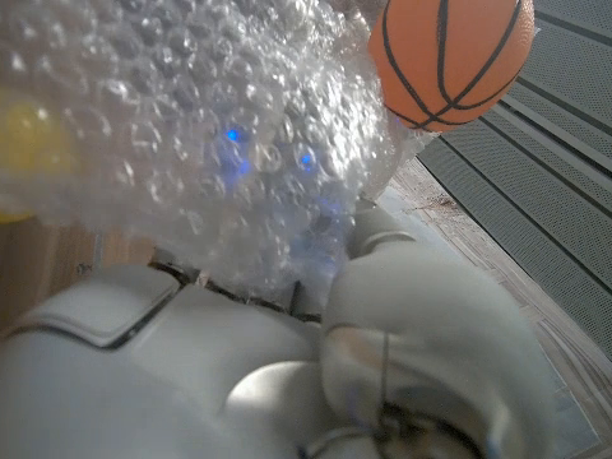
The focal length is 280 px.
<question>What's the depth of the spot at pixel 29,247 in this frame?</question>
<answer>About 0.178 m</answer>
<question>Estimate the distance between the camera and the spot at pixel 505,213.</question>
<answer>About 0.858 m</answer>
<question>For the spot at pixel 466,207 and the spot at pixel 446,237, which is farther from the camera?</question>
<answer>The spot at pixel 466,207</answer>
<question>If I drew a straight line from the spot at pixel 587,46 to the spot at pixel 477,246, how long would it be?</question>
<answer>About 0.493 m</answer>
